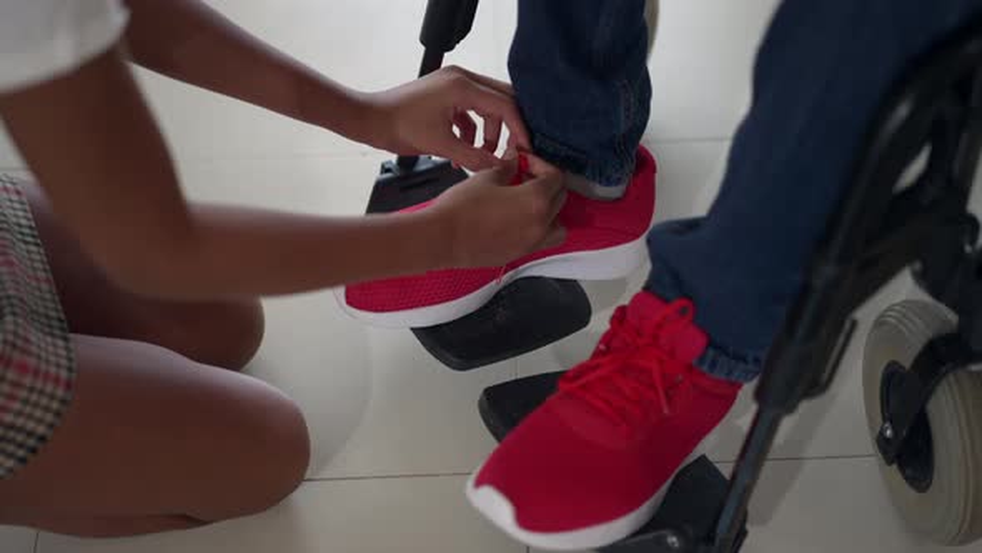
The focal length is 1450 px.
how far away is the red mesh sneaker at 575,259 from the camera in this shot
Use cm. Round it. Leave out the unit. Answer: 127
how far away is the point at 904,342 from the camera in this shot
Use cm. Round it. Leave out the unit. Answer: 115
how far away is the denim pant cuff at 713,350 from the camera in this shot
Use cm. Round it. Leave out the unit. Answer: 106
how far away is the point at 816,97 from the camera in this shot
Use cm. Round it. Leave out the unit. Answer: 91
